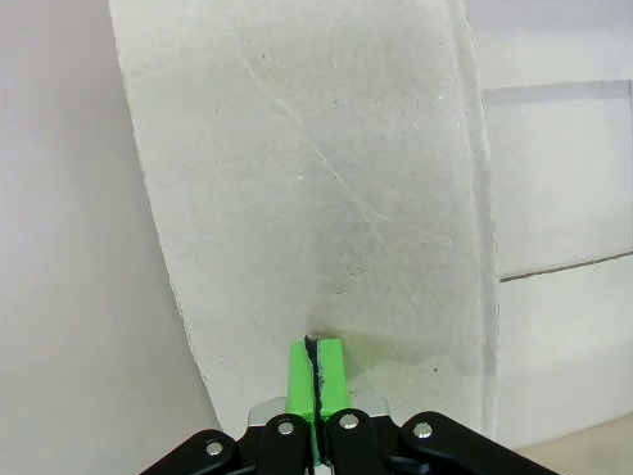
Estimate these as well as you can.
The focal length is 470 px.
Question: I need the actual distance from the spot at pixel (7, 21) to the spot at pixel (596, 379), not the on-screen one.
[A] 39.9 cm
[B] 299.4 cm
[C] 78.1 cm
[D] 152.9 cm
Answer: [A]

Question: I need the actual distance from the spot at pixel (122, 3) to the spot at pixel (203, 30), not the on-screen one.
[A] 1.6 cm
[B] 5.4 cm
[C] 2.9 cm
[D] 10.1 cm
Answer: [C]

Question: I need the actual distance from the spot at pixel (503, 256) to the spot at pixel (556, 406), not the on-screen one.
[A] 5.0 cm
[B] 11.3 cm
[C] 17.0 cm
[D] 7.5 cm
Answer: [B]

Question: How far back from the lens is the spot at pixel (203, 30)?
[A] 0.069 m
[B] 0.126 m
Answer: [B]

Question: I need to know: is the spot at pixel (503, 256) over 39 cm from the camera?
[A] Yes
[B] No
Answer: [B]

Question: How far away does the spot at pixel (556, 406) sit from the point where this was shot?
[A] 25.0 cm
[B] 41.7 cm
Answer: [A]

